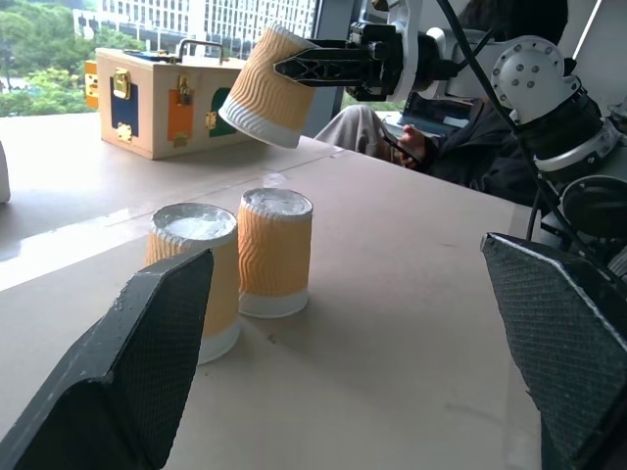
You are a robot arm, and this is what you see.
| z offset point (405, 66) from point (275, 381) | 55 mm. |
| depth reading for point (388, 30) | 297 mm. |
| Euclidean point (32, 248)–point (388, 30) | 344 mm. |
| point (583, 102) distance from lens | 325 mm. |
